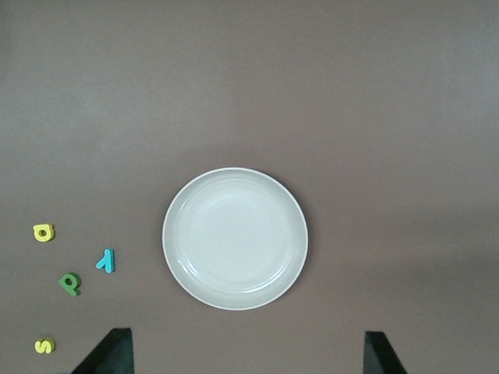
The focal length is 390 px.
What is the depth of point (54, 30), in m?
0.531
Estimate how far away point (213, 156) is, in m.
0.544
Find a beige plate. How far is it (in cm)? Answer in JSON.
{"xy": [236, 239], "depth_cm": 55.3}
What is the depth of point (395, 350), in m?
0.569
